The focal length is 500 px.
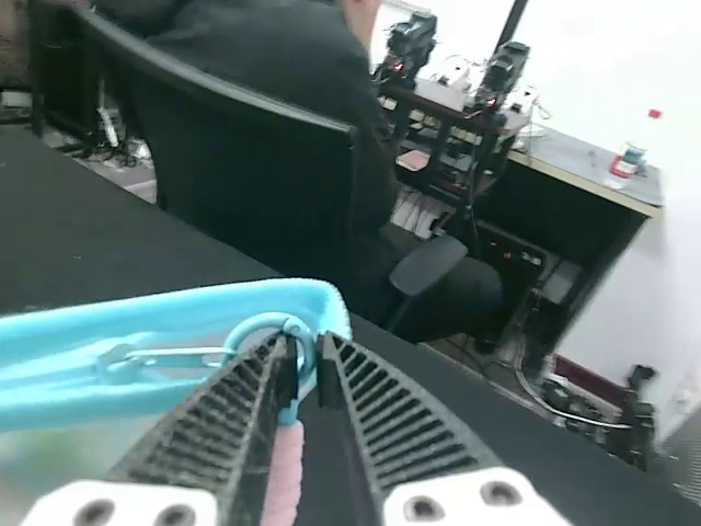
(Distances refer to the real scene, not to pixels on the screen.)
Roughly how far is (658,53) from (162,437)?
1.562 metres

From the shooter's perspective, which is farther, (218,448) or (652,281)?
(652,281)

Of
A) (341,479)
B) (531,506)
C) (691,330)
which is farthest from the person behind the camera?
(691,330)

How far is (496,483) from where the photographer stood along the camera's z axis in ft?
0.257

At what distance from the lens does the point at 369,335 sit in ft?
1.470

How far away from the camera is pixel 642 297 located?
140.1 cm

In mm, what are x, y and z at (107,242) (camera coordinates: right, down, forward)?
(-221, -16, 469)

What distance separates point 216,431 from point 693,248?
4.969 feet

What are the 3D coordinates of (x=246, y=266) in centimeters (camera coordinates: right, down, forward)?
(-9.5, 0.8, 49.0)

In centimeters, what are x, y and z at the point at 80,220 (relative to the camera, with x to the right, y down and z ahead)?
(-25.6, -3.7, 48.6)

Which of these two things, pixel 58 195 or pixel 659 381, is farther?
pixel 659 381

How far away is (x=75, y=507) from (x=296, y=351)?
0.214ft

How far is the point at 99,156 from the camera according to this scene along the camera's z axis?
209.9 cm

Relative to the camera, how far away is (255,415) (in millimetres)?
100

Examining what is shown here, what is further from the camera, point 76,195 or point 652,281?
point 652,281

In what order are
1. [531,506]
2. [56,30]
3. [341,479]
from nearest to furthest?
[531,506] < [341,479] < [56,30]

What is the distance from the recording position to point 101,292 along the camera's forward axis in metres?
0.415

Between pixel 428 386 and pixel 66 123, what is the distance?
7.205ft

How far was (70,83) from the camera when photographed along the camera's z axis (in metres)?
2.002

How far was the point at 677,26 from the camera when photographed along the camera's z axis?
1236 mm

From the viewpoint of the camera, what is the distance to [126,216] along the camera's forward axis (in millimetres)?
509

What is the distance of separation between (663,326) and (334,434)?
1.357m

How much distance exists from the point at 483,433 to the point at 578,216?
1170mm
